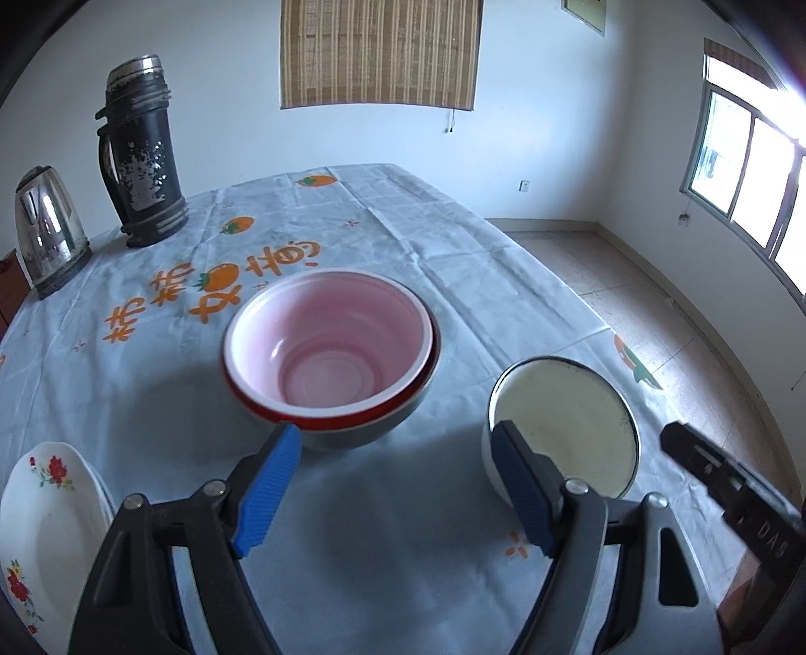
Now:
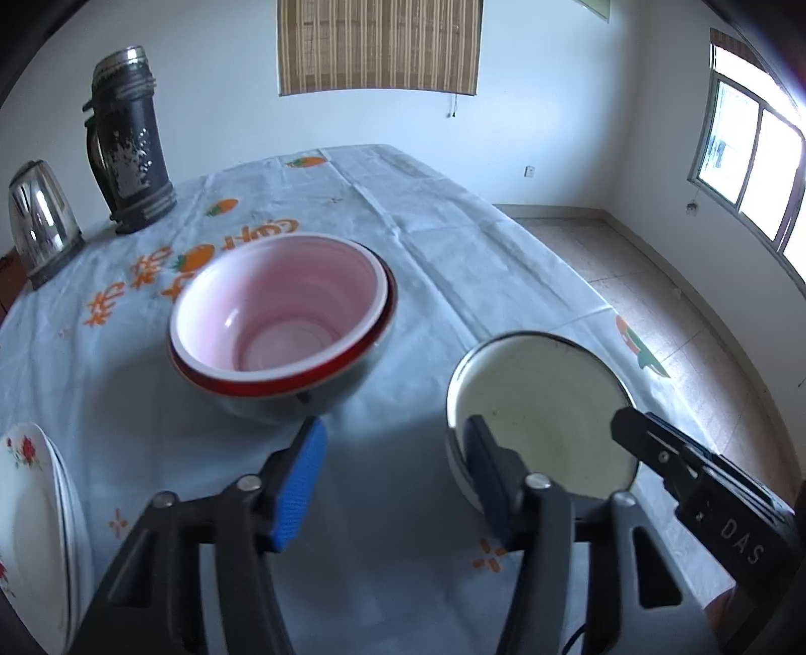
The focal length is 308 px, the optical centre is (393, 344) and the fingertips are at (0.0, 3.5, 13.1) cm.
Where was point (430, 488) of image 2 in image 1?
[467, 489]
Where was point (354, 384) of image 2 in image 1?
[406, 415]
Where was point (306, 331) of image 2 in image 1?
[347, 362]
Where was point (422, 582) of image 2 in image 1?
[464, 570]
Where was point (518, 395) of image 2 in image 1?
[535, 409]
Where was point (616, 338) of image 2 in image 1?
[614, 356]
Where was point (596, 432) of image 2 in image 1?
[600, 439]
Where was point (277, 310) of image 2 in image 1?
[316, 341]
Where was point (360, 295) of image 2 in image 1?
[404, 329]
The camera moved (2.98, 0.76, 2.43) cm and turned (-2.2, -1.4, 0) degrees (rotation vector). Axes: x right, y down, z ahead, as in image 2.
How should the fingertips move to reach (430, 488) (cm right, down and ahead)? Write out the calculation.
In image 1: (467, 489)
Lens distortion: too large to triangulate
Estimated depth ≈ 14.7 cm
Right of the camera ≈ 1.9 cm
Down from the camera ≈ 7.5 cm
Offset = (right, down, depth) - fingertips = (1.9, 7.5, 14.7) - (0.0, 3.5, 13.1) = (1.9, 4.0, 1.6) cm
Is that point where the fingertips would close? no
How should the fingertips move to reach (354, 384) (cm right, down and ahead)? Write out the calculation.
In image 1: (406, 415)
Lens distortion: small
Corrected for the turn = (406, 415) rotated by (2.2, 1.4, 0) degrees = (413, 403)
Shift in x = 413 - 354 = 59 px
Pixels from centre = 413 - 393 = 20 px
Depth = (focal length · move right - pixels from centre · move ahead) / shift = (308 · 2.98 - 20 · 2.43) / 59 = (917.84 - 48.6) / 59 = 869.24 / 59 = 14.7 cm
Right of the camera = (x - centre x) · depth / focal length = (354 - 393) · 14.7 / 308 = -1.9 cm
Down from the camera = (y - centre y) · depth / focal length = (384 - 344) · 14.7 / 308 = 1.9 cm
Offset = (right, down, depth) - fingertips = (-1.9, 1.9, 14.7) - (0.0, 3.5, 13.1) = (-1.9, -1.6, 1.6) cm
Is that point where the fingertips would close? no
